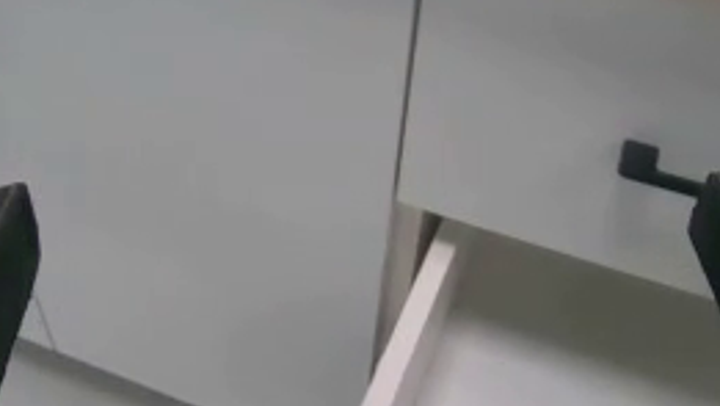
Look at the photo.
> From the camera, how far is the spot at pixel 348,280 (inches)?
~27.7 inches
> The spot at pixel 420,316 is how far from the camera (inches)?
~25.0 inches
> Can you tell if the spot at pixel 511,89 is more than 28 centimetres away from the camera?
yes
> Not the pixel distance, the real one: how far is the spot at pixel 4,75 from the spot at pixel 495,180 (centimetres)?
~36.5 centimetres
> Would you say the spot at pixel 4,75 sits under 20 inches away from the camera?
no
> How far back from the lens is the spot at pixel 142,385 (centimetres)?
~103.1 centimetres
